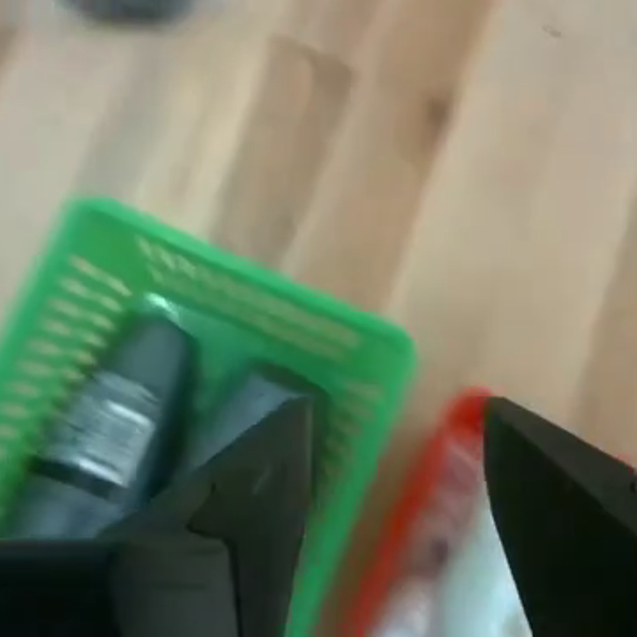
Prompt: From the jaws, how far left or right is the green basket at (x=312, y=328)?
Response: To line the gripper up with the green basket at (x=312, y=328), it needs to move 24 mm to the left.

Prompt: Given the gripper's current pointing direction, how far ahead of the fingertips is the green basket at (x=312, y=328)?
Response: The axial distance from the jaws to the green basket at (x=312, y=328) is 84 mm.

